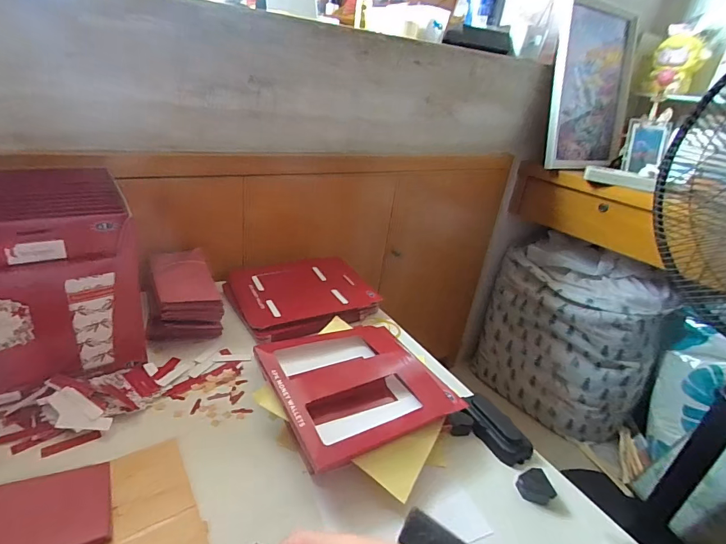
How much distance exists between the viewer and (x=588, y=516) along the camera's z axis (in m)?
0.483

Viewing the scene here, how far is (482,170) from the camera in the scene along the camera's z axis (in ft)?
4.040

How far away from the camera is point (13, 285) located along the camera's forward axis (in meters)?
0.429

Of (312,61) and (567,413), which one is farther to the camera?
(567,413)

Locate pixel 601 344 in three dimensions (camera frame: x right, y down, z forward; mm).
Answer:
(664, 206, 1181)

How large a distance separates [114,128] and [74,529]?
583mm

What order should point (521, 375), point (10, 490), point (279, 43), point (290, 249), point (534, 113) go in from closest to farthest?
1. point (10, 490)
2. point (279, 43)
3. point (290, 249)
4. point (534, 113)
5. point (521, 375)

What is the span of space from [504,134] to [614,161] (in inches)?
14.26

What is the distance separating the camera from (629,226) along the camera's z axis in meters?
1.080

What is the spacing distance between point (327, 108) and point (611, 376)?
1090mm

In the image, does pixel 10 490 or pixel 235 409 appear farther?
pixel 235 409

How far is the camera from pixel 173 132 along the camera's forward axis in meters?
0.711

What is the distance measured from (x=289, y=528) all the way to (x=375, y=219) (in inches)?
30.16

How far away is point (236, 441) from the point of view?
496mm

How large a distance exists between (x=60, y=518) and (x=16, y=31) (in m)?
0.626

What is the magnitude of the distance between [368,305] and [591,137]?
1.073m

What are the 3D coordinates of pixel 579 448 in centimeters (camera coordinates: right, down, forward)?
(66.6, 55.2, 129.8)

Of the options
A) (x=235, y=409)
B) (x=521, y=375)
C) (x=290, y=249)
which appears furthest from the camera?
(x=521, y=375)

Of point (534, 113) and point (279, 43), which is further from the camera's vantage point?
point (534, 113)

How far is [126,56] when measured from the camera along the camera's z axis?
2.006ft

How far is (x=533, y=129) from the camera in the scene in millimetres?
1225

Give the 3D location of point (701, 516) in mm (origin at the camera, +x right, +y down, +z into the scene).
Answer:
(748, 546, 951)

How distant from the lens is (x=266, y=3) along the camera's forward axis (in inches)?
33.24
